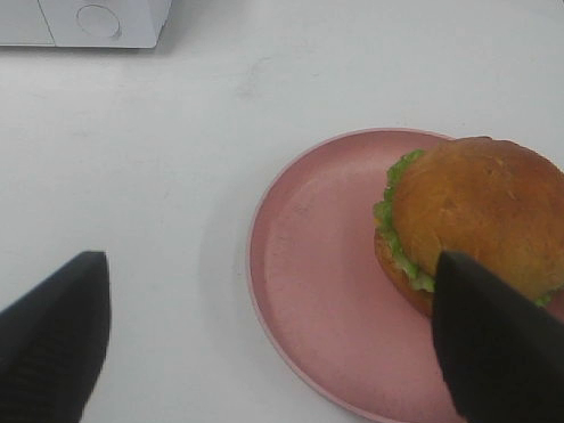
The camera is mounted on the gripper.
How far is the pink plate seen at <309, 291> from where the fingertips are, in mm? That's about 260 mm.
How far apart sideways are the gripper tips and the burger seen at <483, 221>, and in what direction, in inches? For the burger seen at <483, 221>: 4.5 in to the right.
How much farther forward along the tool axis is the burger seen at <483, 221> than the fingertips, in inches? Roughly 6.3 in.
